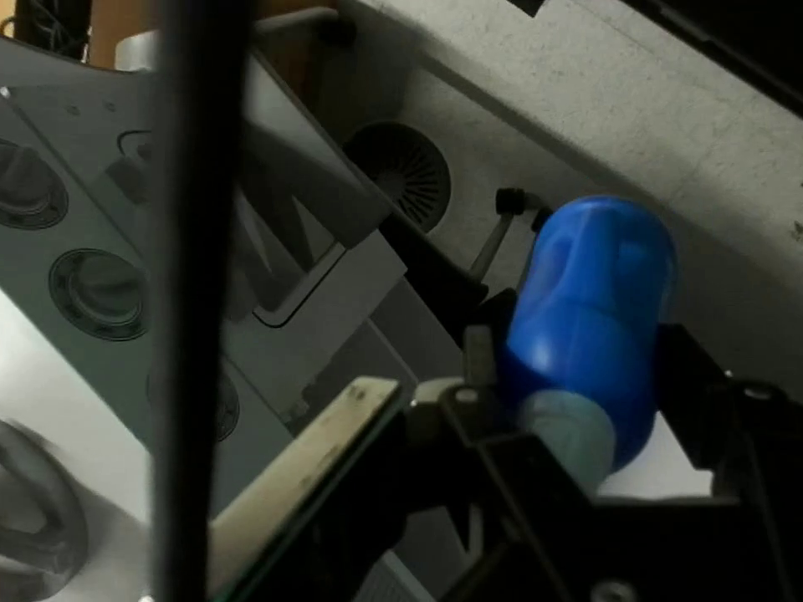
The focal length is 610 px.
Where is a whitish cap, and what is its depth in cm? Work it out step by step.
Location: (569, 426)
Edges: (536, 393), (611, 468)
Span in the image = sqrt((611 - 536)^2 + (468 - 393)^2) = 106 px
Physical span: about 2.3 cm
Distance = focal length * physical span / span in the image = 610 * 2.3 / 106 = 13.2 cm
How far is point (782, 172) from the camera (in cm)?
104.2
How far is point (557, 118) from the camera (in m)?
1.087
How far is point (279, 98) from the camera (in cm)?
47.7
